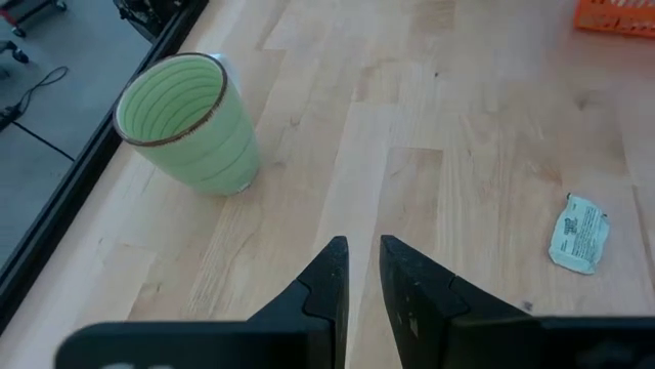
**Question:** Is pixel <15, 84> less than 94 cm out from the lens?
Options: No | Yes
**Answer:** No

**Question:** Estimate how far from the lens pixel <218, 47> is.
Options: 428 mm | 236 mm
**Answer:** 428 mm

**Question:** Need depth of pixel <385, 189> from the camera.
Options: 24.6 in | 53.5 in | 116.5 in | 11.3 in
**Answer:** 11.3 in

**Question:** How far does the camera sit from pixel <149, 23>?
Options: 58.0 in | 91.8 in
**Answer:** 58.0 in

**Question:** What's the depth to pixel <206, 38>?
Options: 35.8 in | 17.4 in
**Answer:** 17.4 in

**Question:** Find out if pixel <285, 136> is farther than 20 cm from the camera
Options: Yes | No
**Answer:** Yes

